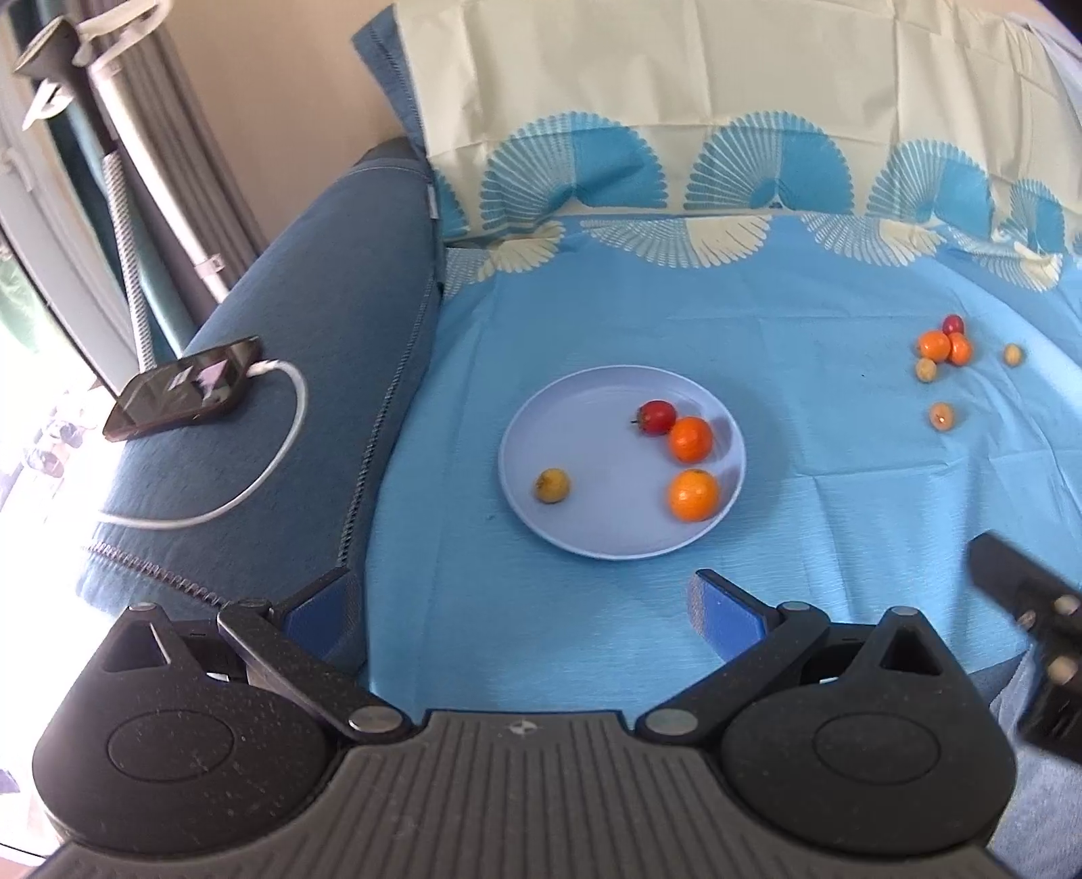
Of the two objects the plate located at (x=576, y=425) and the orange located at (x=693, y=492), which is shorter lengthwise in real life? the orange
In the wrist camera image, does the phone need to be moved right or left to be at the plate located at (x=576, y=425)? right
In the photo, does the phone lie right or left of the orange located at (x=693, y=492)? left
Relative to the red fruit located at (x=655, y=416), where is the orange located at (x=693, y=492) along the camera's left/right, up/down and forward/back axes? right: 1.3 cm / down: 5.9 cm / back: 6.3 cm
